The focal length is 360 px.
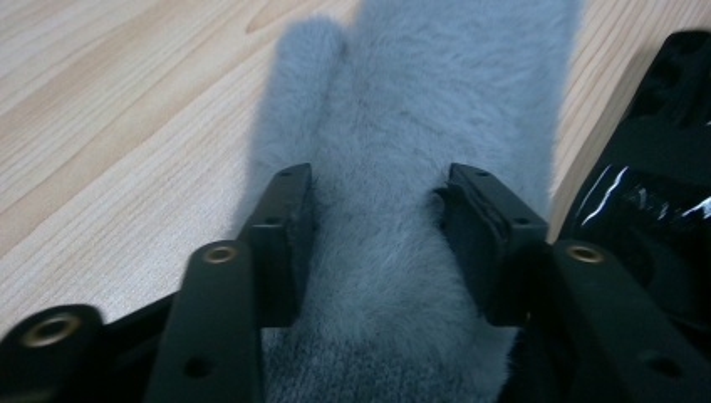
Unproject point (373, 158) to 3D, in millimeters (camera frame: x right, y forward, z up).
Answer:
(6, 121, 14)

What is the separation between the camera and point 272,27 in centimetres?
15.7

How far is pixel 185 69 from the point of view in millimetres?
147

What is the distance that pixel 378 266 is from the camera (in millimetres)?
102

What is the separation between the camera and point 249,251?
75 millimetres

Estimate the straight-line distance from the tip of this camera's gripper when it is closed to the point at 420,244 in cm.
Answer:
1.3

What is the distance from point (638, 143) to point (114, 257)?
0.607ft

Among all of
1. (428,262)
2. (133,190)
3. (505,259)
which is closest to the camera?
(505,259)

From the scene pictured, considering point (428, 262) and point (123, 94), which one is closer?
point (428, 262)

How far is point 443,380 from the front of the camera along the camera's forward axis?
0.090 m

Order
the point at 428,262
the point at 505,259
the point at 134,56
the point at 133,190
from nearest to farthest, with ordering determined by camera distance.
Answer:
the point at 505,259, the point at 428,262, the point at 133,190, the point at 134,56

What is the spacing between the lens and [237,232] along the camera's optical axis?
0.122 metres

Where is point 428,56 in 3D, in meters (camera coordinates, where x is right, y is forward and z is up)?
(0.029, 0.140, 0.056)

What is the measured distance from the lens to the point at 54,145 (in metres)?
0.132

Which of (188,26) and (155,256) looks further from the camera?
(188,26)

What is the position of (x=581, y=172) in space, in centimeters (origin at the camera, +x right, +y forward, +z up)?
(8.7, 13.7, 1.1)

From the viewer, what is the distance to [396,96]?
133 mm

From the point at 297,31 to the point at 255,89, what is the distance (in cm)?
3.2

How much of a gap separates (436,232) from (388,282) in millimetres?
21

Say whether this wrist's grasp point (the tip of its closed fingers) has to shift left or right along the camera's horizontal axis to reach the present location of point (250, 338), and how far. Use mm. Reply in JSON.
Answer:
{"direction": "left", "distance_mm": 26}

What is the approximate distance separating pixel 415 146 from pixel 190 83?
93 mm

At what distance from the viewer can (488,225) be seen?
81 millimetres

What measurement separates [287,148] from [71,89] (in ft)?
0.309

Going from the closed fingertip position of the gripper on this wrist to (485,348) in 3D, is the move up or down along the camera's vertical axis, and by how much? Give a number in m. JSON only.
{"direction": "down", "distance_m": 0.031}

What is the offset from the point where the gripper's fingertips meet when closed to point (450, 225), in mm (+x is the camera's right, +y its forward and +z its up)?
(16, -10, 0)

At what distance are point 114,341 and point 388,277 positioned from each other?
63 millimetres

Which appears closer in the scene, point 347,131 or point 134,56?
point 347,131
